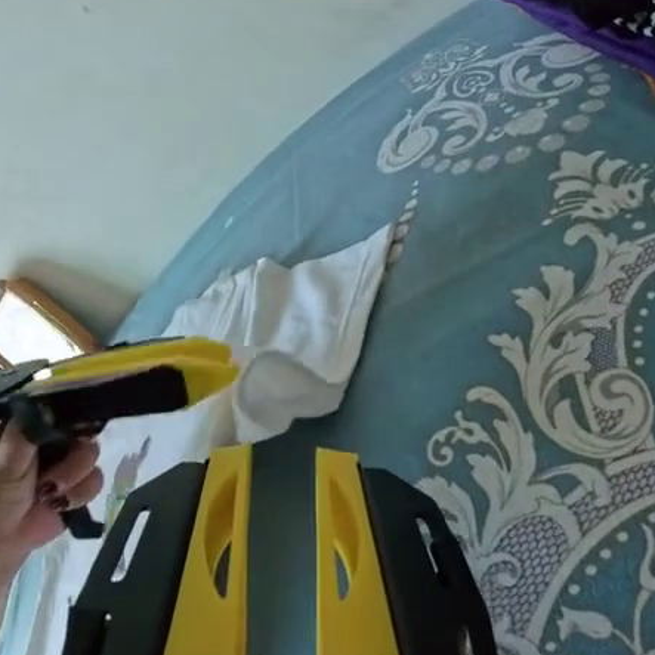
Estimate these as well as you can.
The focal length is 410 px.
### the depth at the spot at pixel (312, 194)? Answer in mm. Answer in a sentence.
The photo places the spot at pixel (312, 194) at a depth of 596 mm.

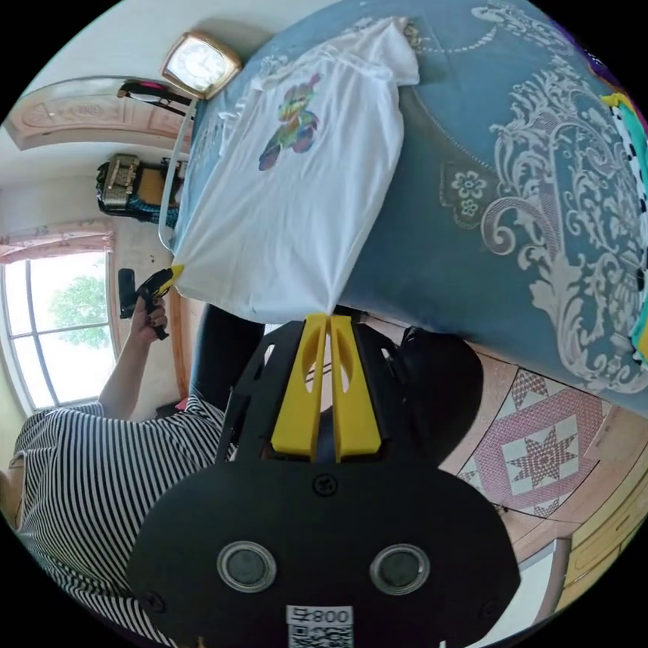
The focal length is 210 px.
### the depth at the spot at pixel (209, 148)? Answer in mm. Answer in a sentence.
The photo places the spot at pixel (209, 148) at a depth of 566 mm.

